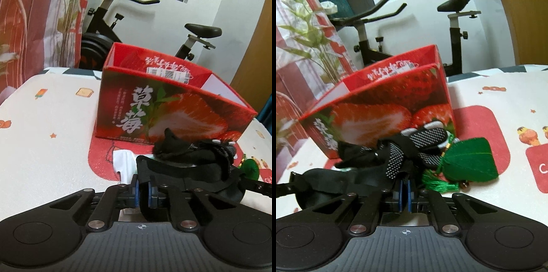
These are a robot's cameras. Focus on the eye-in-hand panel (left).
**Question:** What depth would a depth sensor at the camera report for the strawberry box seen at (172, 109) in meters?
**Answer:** 0.232 m.

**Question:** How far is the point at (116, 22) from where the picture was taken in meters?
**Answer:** 0.729 m.

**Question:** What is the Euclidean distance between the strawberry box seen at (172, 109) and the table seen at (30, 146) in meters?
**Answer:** 0.235 m.

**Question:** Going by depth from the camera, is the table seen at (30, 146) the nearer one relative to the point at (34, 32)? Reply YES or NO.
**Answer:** YES.

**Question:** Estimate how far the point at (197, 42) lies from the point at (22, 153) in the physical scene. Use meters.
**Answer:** 1.331 m.

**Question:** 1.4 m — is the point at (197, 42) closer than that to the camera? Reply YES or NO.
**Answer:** YES.

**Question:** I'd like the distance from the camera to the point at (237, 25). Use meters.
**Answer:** 0.631 m.

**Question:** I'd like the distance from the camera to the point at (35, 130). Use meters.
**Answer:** 0.238 m.

